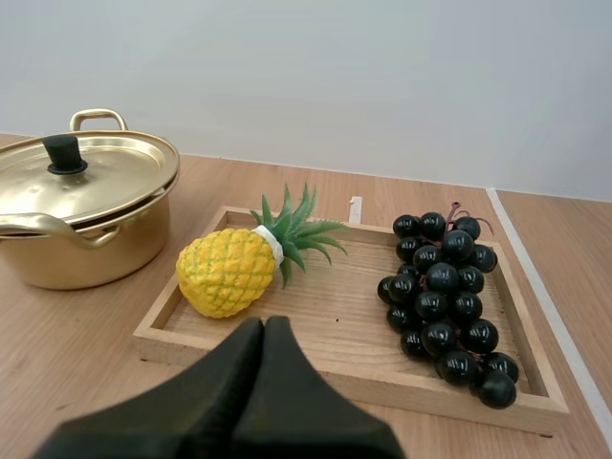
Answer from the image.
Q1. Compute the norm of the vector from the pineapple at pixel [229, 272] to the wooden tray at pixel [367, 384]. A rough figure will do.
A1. around 108mm

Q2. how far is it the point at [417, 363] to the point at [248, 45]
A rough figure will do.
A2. around 366mm

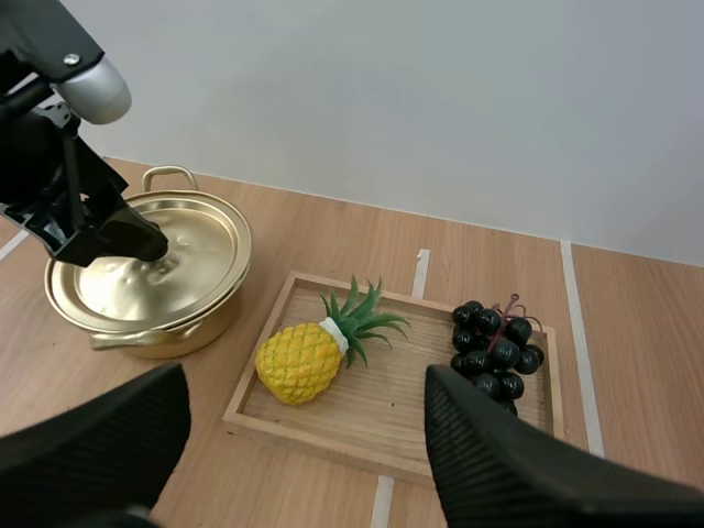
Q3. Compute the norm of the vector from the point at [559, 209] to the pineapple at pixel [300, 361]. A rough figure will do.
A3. around 342mm

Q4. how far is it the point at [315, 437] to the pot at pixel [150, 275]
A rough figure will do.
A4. around 188mm

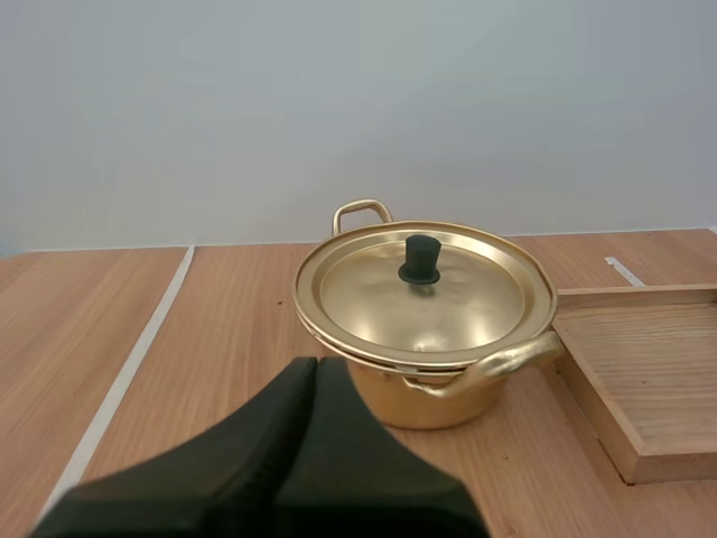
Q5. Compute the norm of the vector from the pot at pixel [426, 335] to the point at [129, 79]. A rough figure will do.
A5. around 364mm

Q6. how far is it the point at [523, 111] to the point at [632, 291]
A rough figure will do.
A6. around 203mm

